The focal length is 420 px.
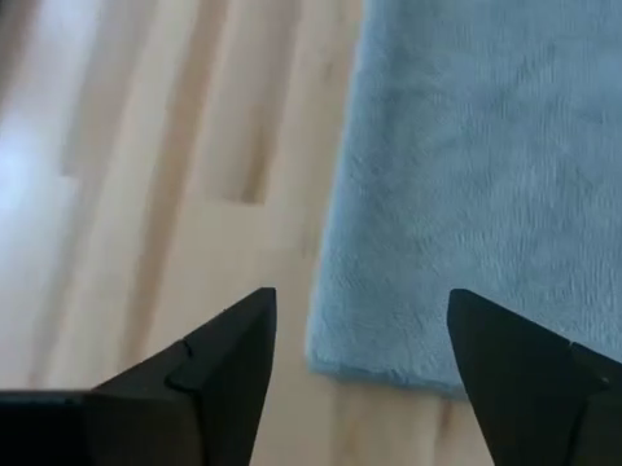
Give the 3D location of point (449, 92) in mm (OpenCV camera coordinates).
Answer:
(71, -72, 212)

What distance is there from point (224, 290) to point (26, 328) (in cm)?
9.6

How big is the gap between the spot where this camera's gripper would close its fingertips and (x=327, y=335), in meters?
0.083

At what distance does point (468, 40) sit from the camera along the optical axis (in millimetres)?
219

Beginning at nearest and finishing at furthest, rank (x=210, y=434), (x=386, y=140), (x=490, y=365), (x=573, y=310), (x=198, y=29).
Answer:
(x=210, y=434), (x=490, y=365), (x=573, y=310), (x=386, y=140), (x=198, y=29)

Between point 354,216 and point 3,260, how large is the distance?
0.175 metres

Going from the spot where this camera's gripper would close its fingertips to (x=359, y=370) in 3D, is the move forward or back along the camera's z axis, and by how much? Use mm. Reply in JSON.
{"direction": "forward", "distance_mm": 72}

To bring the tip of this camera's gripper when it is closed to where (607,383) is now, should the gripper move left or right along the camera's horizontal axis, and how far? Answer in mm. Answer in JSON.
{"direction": "right", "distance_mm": 28}

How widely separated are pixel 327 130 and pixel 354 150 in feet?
0.060

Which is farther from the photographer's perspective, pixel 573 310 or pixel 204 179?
pixel 204 179

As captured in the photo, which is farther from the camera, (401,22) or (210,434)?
(401,22)

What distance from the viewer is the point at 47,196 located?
0.221 metres

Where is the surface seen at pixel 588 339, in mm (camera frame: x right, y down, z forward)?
(119, 46, 172)

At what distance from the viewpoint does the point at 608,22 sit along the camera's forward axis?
21.3 centimetres

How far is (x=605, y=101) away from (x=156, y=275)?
0.238 m

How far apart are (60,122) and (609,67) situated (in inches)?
11.44

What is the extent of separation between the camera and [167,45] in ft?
0.781

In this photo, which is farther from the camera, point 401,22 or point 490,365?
point 401,22

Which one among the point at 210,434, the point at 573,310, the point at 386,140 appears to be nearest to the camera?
the point at 210,434

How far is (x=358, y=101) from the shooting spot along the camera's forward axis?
21.6 centimetres

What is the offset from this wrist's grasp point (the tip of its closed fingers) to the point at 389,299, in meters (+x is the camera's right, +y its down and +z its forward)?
(0.020, 0.010, 0.079)

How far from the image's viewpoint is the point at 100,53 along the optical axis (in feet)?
0.792

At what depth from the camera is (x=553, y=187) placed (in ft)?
0.634

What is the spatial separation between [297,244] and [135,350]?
8.8cm

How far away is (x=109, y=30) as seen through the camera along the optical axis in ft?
0.805

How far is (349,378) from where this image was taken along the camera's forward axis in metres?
0.181

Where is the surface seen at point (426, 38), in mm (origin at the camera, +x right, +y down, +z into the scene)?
(63, -105, 222)
